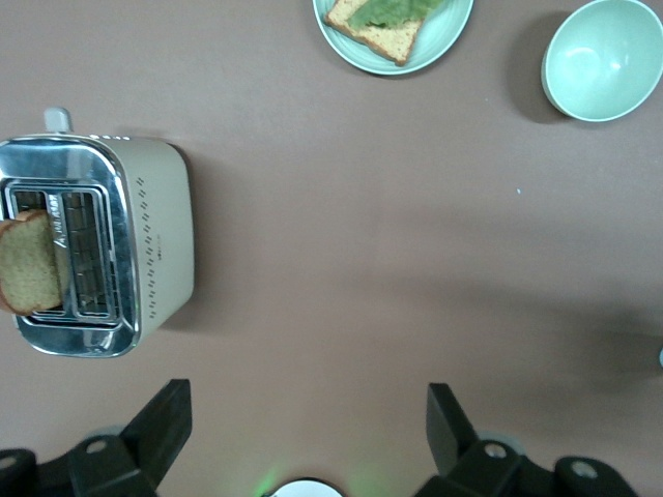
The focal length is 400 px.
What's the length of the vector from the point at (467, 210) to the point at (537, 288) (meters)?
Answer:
Approximately 0.159m.
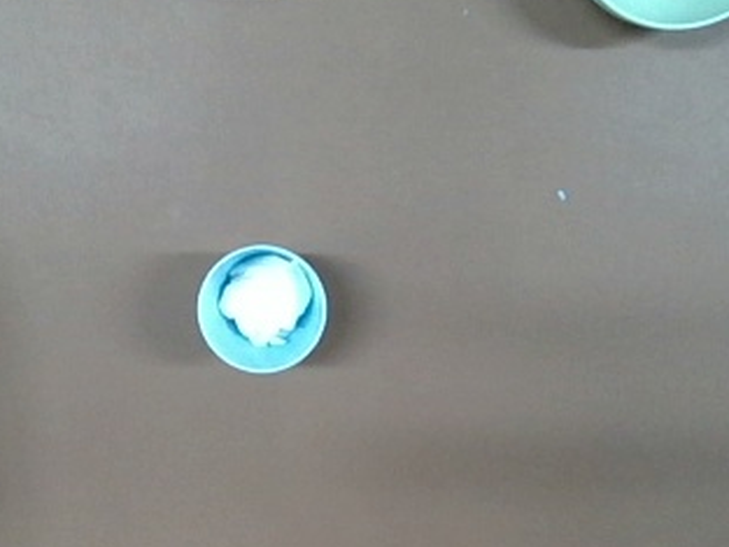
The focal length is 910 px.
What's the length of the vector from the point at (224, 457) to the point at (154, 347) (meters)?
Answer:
Approximately 0.093m.
